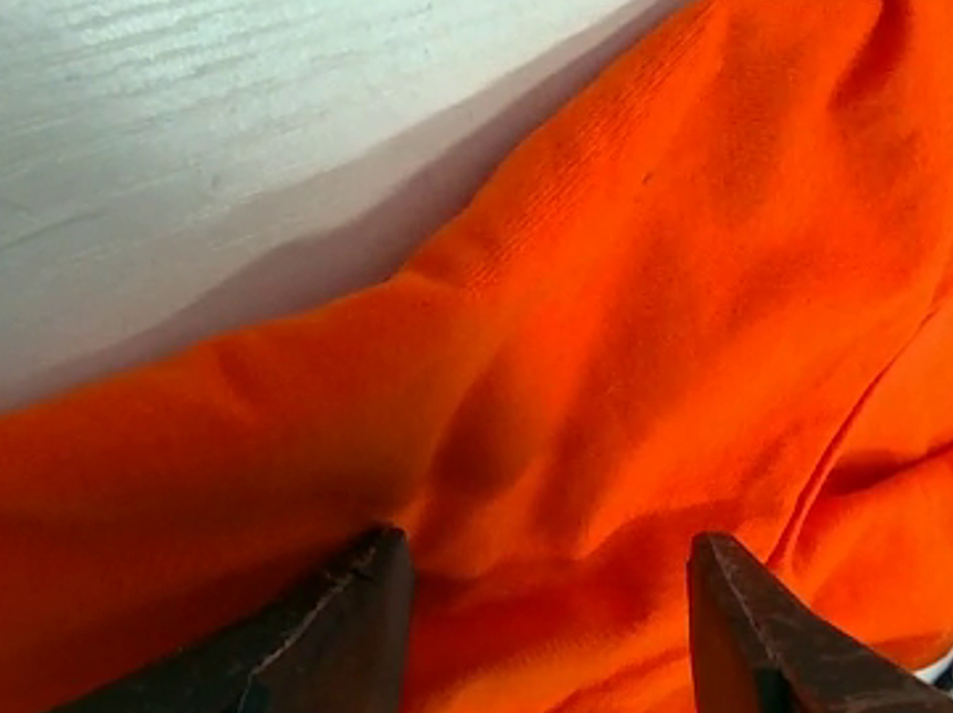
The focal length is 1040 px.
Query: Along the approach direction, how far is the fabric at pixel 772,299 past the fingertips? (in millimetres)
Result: 38 millimetres.
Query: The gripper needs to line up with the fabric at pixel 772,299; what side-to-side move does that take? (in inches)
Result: 1.4 inches right.
